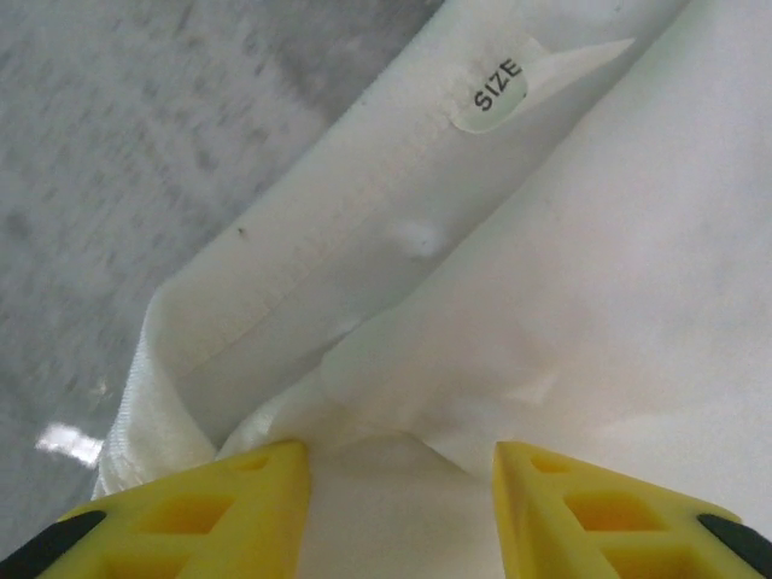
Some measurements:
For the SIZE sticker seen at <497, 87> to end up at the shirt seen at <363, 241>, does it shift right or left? left
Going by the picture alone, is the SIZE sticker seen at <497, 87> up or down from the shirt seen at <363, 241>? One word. up
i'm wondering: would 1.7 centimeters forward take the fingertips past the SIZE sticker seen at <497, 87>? no
